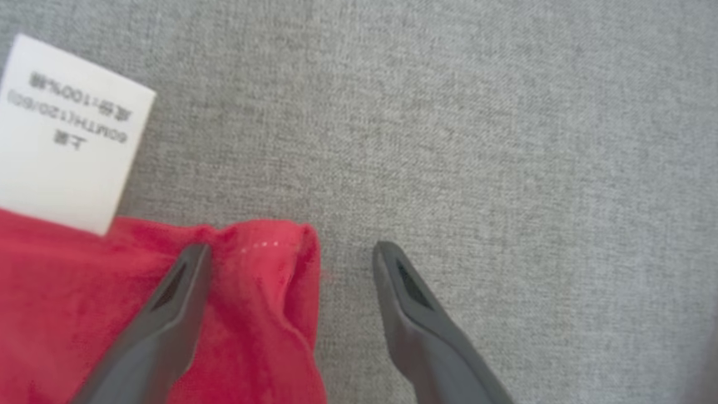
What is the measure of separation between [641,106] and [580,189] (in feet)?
0.121

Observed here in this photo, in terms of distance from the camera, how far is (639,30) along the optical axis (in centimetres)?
14.6

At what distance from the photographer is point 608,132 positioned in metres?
0.136

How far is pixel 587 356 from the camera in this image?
12.5 centimetres

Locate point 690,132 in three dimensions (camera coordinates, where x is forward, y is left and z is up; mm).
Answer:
(148, -108, 22)

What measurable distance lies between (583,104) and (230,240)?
0.365ft

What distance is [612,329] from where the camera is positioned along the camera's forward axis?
12.9 centimetres

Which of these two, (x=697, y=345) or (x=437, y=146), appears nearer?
(x=437, y=146)

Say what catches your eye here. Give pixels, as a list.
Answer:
- label (60,132)

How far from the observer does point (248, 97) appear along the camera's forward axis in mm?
102

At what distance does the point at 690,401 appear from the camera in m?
0.137

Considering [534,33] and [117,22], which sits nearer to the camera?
[117,22]

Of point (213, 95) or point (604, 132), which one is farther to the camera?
point (604, 132)

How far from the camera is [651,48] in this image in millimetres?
147

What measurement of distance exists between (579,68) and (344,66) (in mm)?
74

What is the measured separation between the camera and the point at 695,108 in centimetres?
15.0

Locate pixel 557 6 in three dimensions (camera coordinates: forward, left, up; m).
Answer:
(0.136, -0.059, 0.058)
